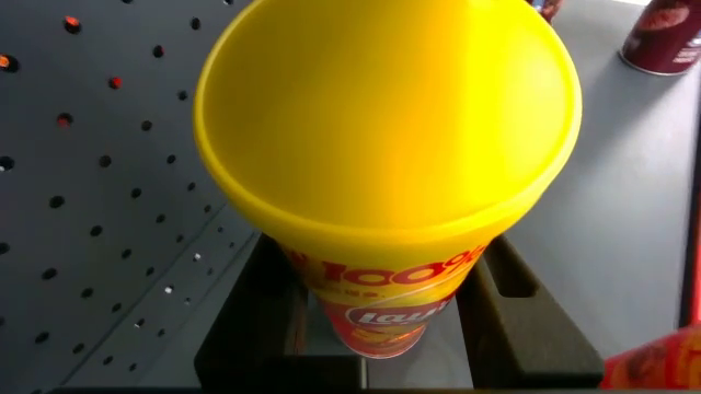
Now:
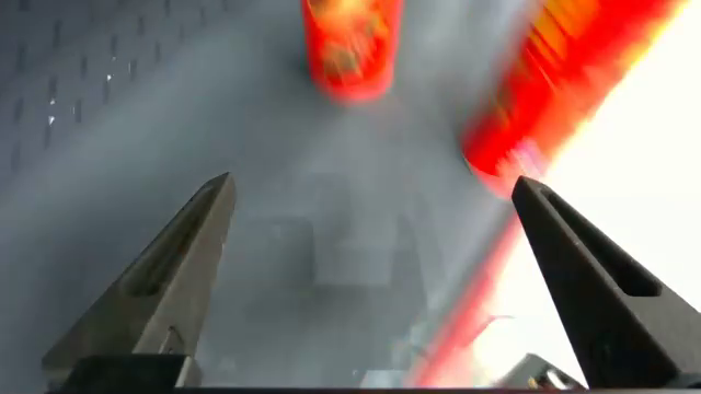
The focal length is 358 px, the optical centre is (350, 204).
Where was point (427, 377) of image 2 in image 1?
out of view
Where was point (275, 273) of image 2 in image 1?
out of view
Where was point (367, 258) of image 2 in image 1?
out of view
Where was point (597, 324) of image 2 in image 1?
on the gripper
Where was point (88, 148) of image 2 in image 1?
out of view
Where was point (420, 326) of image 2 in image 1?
out of view
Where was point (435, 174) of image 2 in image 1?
out of view
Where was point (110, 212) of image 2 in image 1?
out of view
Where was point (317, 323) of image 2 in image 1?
out of view
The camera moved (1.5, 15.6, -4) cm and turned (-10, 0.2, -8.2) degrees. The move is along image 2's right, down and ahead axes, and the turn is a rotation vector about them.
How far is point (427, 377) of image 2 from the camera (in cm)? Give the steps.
In image 1: out of view, so can't triangulate
Estimated depth ~ 19.5 cm
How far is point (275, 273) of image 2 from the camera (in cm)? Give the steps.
In image 1: out of view, so can't triangulate
Estimated depth ~ 22.1 cm
